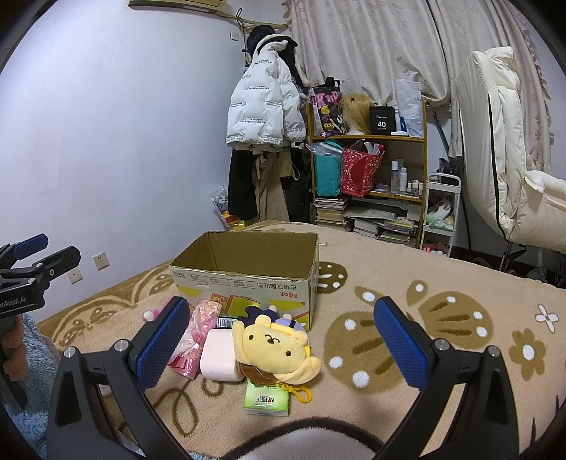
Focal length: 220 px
What's the distance to the yellow plush at (274, 349) from the camera position? Answer in a sentence.

The camera is 22.3 centimetres from the yellow plush at (274, 349).

Depth to the green tissue pack at (266, 400), please. Answer in a sentence.

Its depth is about 20.3 centimetres.

If you measured from the camera, how much farther would the shelf at (389, 138) be than pixel (370, 356)? Tell me briefly.

by 70.1 centimetres

I wonder if pixel (138, 281) is further away from the camera than pixel (429, 271).

yes

Kindly provide the distance between the yellow plush at (274, 349) and pixel (458, 231). Answer in a sentence.

My estimate is 144.6 centimetres.

